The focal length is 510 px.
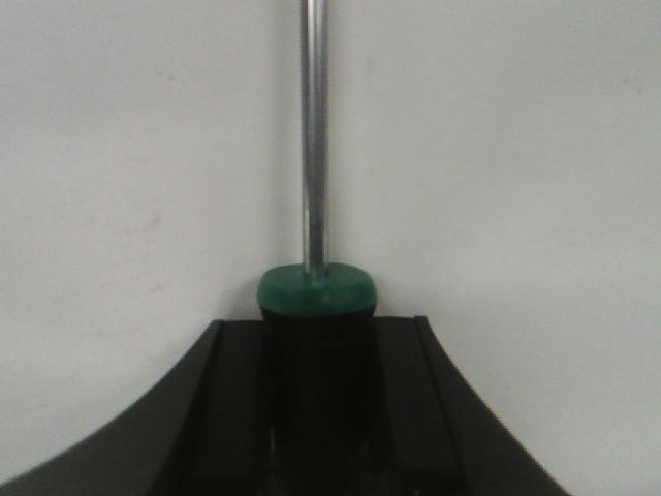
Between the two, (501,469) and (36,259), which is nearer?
(501,469)

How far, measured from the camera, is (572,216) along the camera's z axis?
5.18 inches

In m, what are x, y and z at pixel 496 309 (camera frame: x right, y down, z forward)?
(0.046, 0.023, 0.136)

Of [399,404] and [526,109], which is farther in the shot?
[526,109]

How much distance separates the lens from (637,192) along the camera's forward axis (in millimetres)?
131

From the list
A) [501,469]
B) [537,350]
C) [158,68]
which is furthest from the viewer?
[537,350]

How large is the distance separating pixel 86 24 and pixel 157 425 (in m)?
0.09

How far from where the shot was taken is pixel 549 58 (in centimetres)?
12.4

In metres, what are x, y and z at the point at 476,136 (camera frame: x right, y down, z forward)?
(0.039, -0.022, 0.127)

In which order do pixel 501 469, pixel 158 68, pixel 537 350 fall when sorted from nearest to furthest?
pixel 501 469
pixel 158 68
pixel 537 350

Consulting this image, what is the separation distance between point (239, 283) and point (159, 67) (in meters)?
0.05

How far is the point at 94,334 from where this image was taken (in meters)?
0.13

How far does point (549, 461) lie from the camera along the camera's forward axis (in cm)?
14.1

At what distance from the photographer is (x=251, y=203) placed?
0.408 feet

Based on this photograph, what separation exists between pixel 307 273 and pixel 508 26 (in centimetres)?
7.5

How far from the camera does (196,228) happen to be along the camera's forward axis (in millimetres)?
125

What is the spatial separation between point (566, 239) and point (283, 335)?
0.08 meters

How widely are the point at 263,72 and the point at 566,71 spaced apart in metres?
0.07

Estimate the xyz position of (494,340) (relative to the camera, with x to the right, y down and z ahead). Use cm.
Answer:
(4.6, 3.1, 13.7)

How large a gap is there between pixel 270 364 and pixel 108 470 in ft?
0.14

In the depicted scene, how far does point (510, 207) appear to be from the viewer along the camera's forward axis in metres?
0.13

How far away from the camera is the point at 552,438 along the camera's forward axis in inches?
5.55
